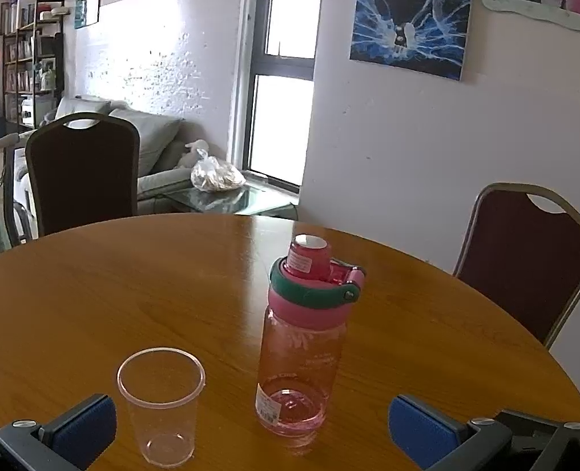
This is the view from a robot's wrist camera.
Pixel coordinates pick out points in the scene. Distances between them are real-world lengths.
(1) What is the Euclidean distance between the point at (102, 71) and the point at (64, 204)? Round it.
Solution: ~2.0 m
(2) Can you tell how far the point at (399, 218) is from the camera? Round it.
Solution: ~1.6 m
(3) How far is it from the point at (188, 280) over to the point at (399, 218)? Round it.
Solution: ~1.1 m
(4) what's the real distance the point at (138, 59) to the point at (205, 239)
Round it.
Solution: ~2.2 m
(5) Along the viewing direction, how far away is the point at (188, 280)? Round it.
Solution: ~0.7 m
